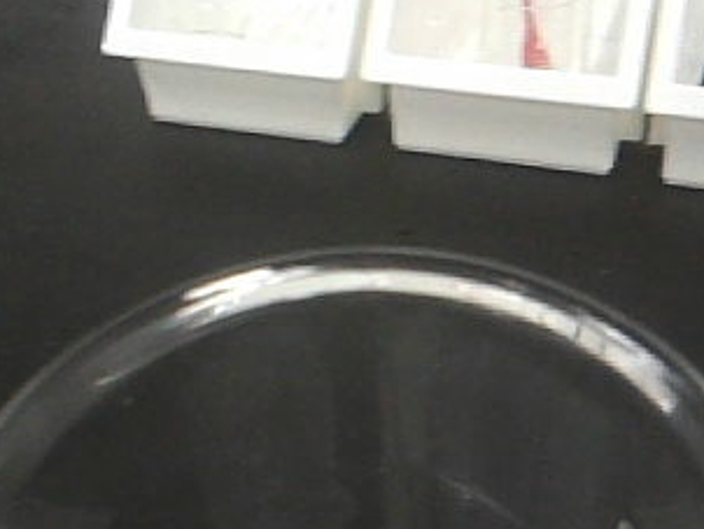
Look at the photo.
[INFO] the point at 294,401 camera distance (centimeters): 12.1
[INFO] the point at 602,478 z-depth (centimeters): 11.1
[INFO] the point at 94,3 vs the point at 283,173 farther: point at 94,3
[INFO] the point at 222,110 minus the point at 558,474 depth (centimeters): 60.3
